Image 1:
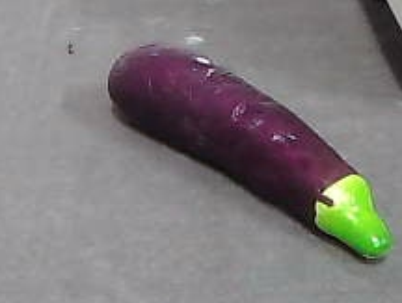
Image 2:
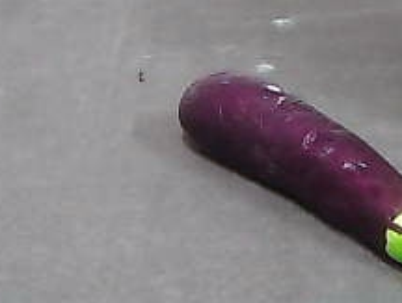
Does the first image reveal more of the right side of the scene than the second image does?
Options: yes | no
yes
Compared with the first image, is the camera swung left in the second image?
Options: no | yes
yes
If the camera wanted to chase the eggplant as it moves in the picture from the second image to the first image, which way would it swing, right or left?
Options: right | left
left
